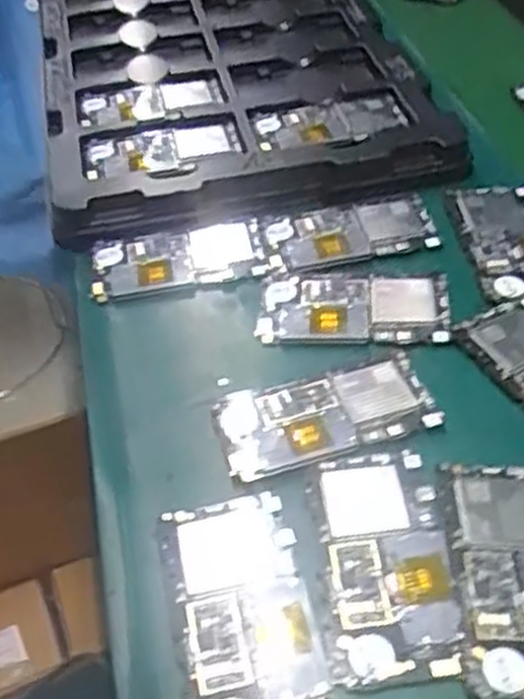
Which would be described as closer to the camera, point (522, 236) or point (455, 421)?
point (455, 421)

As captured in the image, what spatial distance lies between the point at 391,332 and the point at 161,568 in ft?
0.688

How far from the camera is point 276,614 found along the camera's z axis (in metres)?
0.394

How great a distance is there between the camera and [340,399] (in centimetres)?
48.3

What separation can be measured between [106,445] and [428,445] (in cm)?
18.8

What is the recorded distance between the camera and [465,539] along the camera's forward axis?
40.9 centimetres

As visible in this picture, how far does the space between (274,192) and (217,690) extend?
0.377m

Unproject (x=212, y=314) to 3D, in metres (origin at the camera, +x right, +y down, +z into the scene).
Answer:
(-0.034, -0.024, 0.554)

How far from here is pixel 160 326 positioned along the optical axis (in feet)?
1.812

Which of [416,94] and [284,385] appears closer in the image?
[284,385]

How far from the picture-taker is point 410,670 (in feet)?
1.222

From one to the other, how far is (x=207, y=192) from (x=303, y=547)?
0.308 metres

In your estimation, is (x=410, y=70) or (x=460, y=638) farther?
(x=410, y=70)

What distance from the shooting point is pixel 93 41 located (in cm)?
82.6

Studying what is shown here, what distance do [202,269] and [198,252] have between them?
0.056ft

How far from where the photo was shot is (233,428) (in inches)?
18.74

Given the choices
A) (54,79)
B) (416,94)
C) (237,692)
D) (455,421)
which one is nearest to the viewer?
(237,692)

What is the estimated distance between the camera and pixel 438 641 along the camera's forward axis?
0.378 metres

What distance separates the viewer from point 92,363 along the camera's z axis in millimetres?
539

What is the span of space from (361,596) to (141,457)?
0.502 feet

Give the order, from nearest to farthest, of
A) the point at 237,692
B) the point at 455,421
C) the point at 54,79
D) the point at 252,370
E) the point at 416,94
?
the point at 237,692
the point at 455,421
the point at 252,370
the point at 416,94
the point at 54,79

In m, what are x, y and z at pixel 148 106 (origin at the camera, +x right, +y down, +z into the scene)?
(-0.101, -0.216, 0.714)

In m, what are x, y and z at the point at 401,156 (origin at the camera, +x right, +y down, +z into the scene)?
(0.110, -0.152, 0.632)
